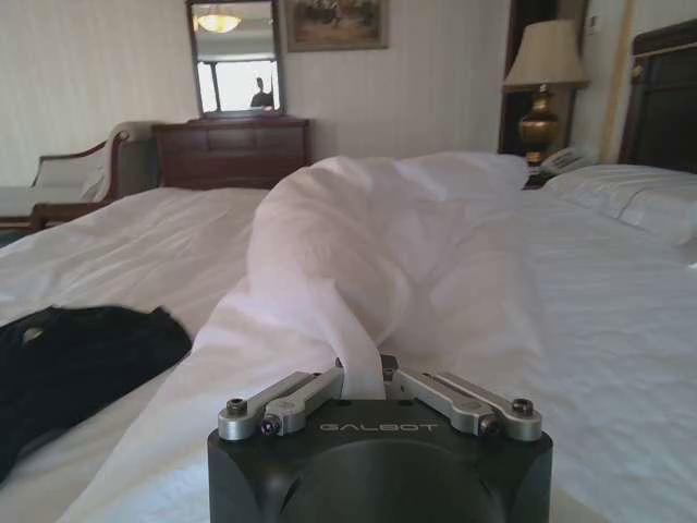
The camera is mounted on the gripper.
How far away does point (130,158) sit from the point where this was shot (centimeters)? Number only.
299.5

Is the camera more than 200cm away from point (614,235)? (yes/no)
No

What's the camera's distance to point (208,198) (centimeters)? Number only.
151.2

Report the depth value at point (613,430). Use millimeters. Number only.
464

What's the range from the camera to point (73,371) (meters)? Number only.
0.466

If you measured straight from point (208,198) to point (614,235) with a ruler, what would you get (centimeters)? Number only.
128.5

